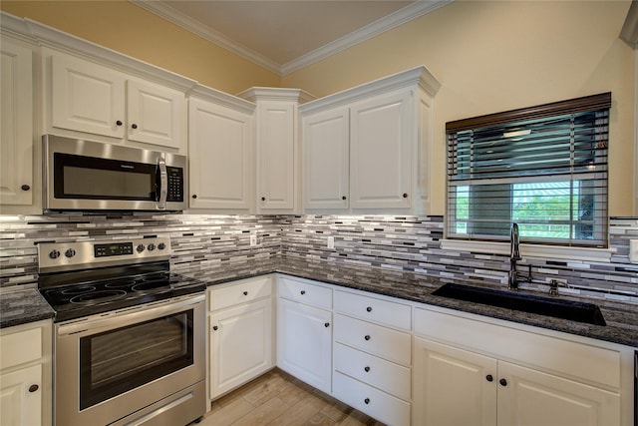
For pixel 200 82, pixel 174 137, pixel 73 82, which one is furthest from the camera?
pixel 200 82

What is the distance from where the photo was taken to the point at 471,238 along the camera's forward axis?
2.07 metres

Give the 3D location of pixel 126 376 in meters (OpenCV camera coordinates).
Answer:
(-1.05, 0.89, 1.63)

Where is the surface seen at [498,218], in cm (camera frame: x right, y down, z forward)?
(119, 4, 199)

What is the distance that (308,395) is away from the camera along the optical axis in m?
2.20

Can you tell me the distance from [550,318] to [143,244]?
2.41 m

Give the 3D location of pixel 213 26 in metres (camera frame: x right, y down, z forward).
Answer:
(-0.88, -1.57, 2.52)

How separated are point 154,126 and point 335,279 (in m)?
1.57

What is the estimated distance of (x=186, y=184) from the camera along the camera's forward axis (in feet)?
6.84

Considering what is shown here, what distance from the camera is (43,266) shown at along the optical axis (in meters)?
1.71

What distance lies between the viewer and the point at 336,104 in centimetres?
235

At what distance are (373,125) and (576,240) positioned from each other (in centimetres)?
142

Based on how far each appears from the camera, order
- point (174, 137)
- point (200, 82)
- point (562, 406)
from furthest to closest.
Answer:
point (200, 82) > point (174, 137) > point (562, 406)

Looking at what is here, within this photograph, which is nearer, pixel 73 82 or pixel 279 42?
pixel 73 82

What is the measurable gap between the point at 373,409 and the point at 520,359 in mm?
950

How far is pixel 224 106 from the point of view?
7.75ft

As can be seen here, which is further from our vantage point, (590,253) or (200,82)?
(200,82)

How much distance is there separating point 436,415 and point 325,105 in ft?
7.22

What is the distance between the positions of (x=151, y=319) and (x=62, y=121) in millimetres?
1172

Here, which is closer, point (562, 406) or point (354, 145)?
point (562, 406)

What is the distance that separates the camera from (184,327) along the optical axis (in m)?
1.85

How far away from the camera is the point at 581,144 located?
171 cm

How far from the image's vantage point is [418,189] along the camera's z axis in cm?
200
